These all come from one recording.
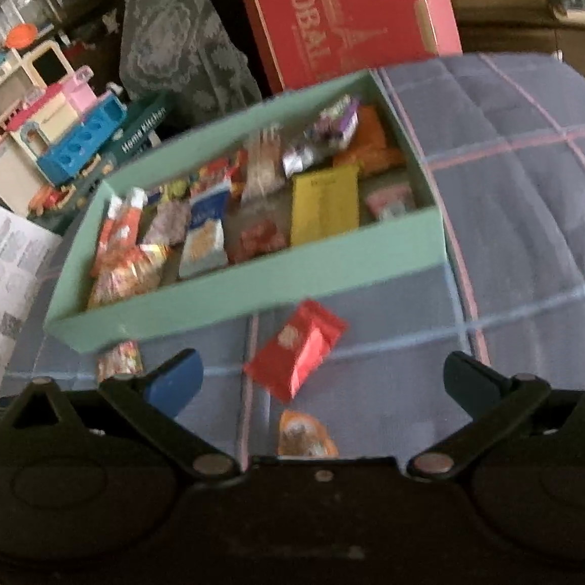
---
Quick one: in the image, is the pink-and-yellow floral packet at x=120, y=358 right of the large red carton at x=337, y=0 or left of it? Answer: left
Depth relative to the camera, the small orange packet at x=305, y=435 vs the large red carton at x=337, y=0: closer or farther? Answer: closer
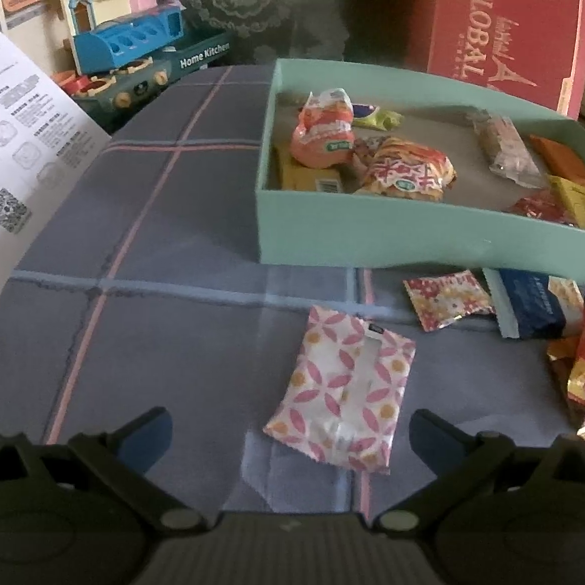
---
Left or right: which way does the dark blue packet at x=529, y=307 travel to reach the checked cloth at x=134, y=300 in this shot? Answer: left
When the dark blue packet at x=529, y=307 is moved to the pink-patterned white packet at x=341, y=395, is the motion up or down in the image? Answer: down
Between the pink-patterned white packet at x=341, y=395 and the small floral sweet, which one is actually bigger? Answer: the pink-patterned white packet
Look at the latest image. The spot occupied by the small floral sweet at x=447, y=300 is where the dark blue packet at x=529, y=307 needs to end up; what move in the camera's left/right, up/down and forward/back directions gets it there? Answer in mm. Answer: 61 millimetres left; 4 millimetres up; 4 millimetres forward
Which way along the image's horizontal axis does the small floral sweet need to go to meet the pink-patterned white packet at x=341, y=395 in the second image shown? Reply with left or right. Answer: left
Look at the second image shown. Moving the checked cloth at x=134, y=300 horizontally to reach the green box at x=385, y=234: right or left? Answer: right
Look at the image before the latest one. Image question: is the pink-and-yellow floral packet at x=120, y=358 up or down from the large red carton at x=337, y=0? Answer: down
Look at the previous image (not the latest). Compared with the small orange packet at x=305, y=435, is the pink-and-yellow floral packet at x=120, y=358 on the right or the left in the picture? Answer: left
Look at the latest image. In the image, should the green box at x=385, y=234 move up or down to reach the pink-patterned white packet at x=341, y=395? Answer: down
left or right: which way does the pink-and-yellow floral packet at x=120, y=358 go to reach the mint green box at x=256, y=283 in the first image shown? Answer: right
